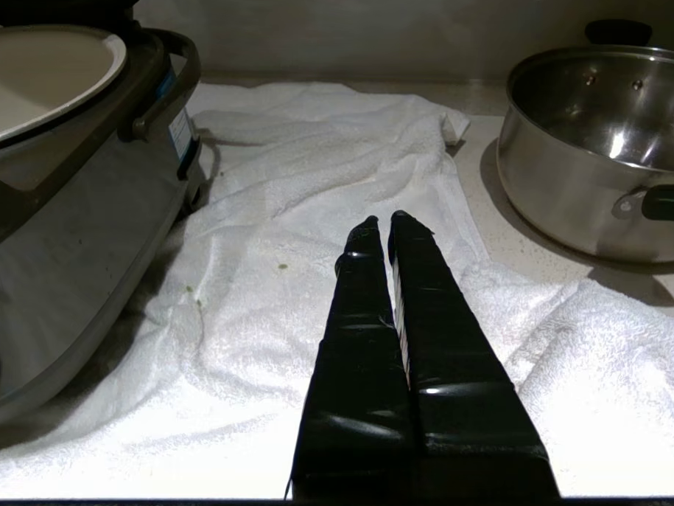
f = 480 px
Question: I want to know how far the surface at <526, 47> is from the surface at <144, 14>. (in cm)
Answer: 50.4

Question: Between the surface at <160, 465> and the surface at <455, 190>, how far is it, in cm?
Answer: 36.9

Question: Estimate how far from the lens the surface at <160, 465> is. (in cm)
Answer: 30.3

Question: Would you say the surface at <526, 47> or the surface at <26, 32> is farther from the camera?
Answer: surface at <526, 47>

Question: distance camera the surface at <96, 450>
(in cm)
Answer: 31.1

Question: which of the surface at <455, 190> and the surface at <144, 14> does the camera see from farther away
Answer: surface at <144, 14>

